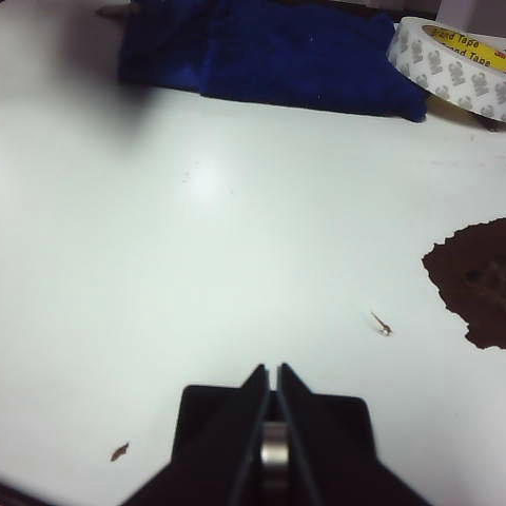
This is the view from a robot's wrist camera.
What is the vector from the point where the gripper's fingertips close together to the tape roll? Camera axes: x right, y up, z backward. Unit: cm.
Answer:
(13.6, 15.1, -20.3)
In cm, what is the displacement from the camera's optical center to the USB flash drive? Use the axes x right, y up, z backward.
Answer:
(0.2, -3.1, -7.2)
